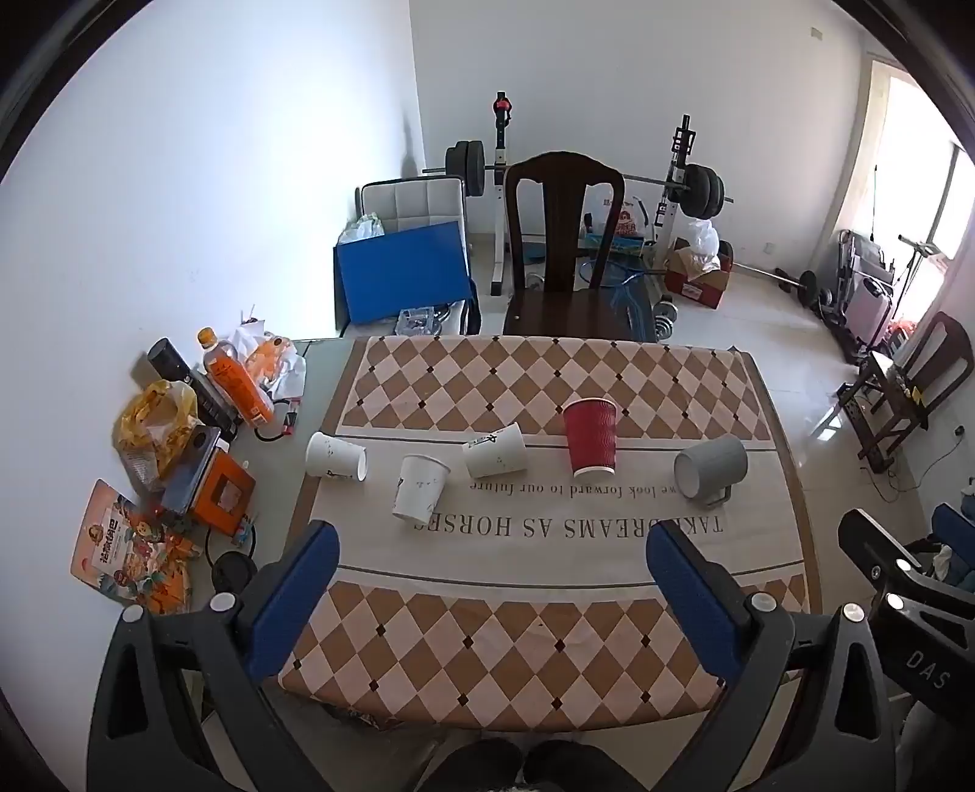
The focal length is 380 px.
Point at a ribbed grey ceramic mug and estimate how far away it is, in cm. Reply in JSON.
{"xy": [705, 468], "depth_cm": 49.2}
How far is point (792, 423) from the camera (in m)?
1.45
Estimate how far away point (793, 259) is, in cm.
206.7
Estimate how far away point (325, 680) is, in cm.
39.3
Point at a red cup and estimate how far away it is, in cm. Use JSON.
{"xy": [590, 419], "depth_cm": 55.2}
